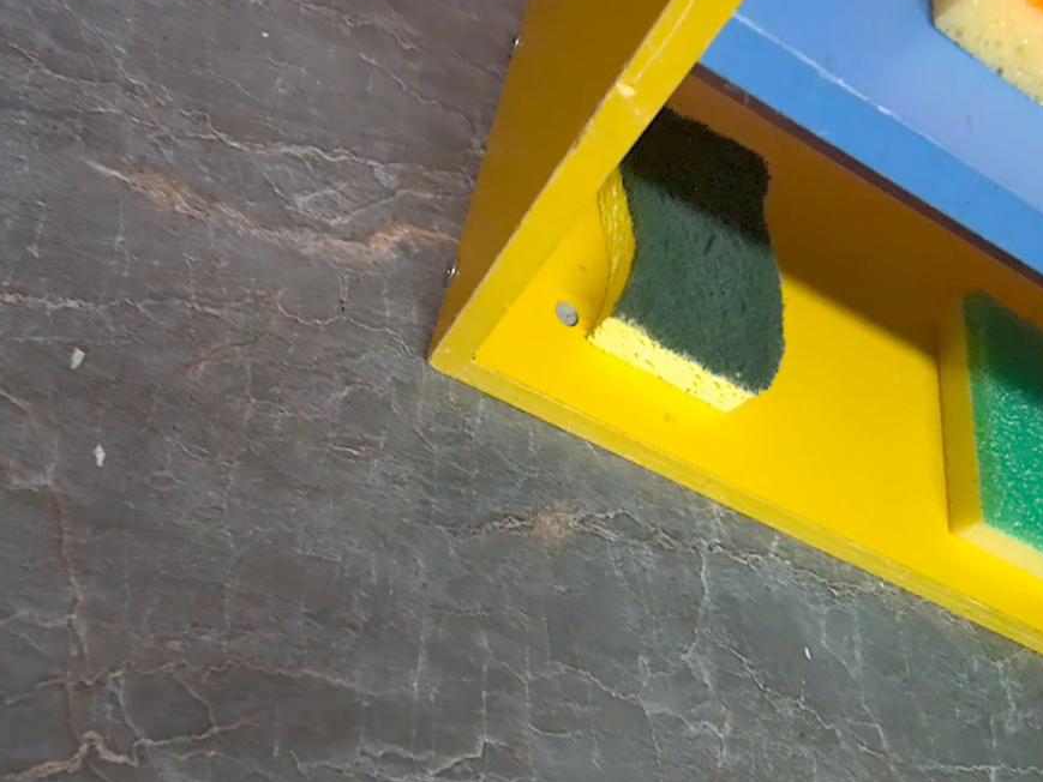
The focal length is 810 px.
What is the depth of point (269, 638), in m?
0.23
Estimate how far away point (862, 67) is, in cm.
17.3
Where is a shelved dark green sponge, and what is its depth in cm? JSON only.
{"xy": [695, 323], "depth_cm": 28.9}
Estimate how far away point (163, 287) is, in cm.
25.4
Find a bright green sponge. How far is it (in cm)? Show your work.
Location: (1015, 417)
Endpoints: (990, 295), (1040, 577)
Span in the image = √((1040 - 990)² + (577 - 295)²) = 286 px
True span ≈ 12.2 cm
Distance = focal length · true span / span in the image = 810 · 12.2 / 286 = 34.6 cm
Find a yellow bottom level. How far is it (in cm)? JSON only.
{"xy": [823, 457], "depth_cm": 32.3}
